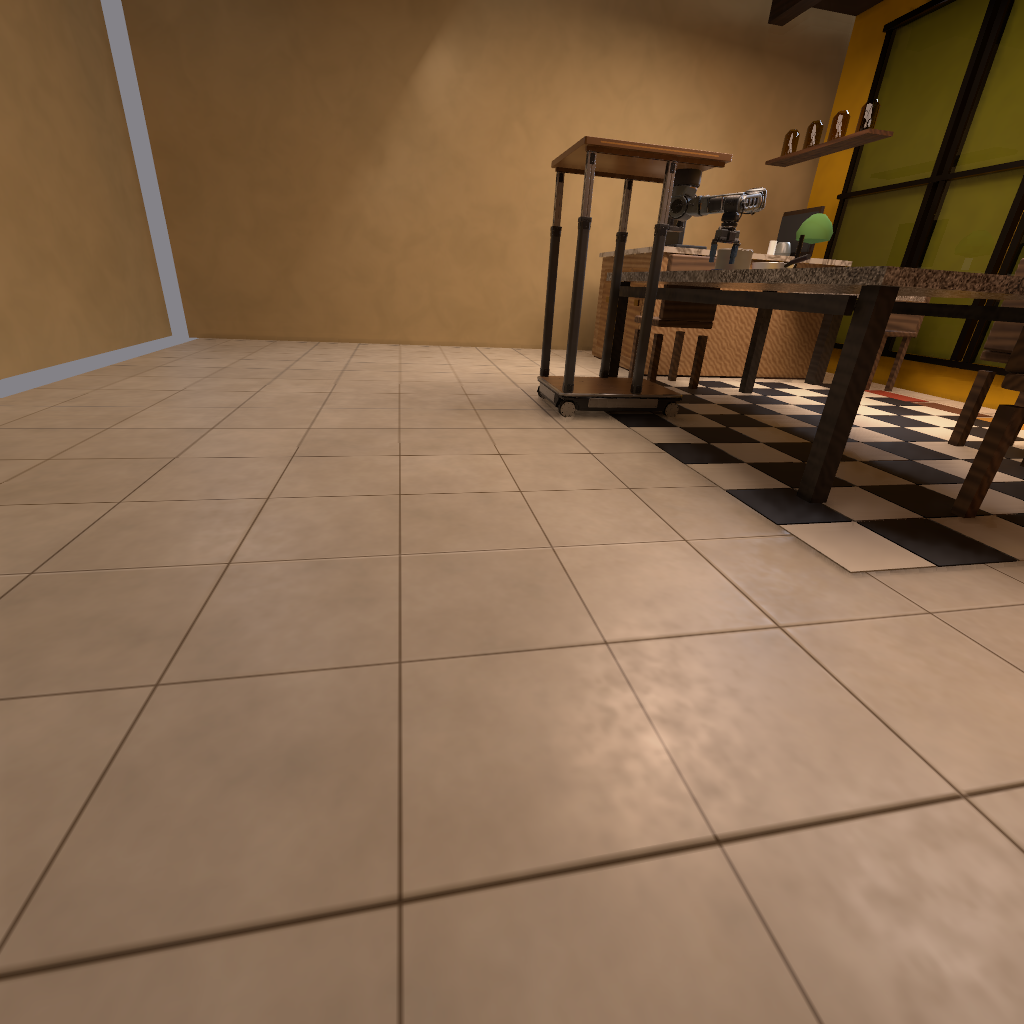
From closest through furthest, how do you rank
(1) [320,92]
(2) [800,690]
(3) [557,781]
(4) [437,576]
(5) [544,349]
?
(3) [557,781], (2) [800,690], (4) [437,576], (5) [544,349], (1) [320,92]

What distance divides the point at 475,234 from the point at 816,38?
3991mm

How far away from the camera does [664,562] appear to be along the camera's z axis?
138.0cm

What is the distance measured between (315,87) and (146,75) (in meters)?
1.364

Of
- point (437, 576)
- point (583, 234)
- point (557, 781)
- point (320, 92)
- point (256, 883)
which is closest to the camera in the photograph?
point (256, 883)

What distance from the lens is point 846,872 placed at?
65.4 centimetres

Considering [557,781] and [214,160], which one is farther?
[214,160]

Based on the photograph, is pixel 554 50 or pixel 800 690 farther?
pixel 554 50

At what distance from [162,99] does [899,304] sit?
5899 millimetres

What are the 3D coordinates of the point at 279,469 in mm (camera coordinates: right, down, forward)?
(-866, -158, 1866)

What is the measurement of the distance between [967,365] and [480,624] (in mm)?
4842

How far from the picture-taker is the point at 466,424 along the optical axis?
2.598m

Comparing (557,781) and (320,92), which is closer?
(557,781)

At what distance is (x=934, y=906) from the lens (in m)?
0.622

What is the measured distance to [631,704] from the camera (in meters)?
0.900

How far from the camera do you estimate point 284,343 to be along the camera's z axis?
5.097m

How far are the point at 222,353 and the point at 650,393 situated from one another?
3.625m

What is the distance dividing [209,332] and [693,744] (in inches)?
232.81

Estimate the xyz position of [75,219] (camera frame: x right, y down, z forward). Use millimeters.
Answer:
(-3216, -2155, 3693)

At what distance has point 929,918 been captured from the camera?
61.0 centimetres

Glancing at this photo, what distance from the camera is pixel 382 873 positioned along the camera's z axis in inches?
24.51

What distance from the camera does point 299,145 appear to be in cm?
465.0

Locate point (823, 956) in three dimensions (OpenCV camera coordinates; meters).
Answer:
(0.353, 0.504, 0.569)
